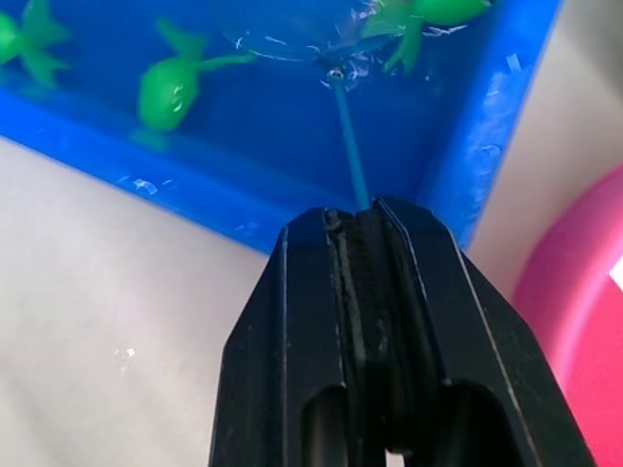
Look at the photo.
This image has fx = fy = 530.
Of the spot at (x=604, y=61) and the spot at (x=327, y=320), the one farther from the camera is the spot at (x=604, y=61).
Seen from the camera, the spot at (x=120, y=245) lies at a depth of 8.3 in.
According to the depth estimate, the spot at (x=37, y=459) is 8.7 in from the camera.
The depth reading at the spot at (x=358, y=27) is 6.4 in.
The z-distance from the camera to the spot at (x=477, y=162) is 4.0 in.
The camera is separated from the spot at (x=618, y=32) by 6.6 in.
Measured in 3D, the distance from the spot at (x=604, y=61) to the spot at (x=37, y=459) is 10.4 in.
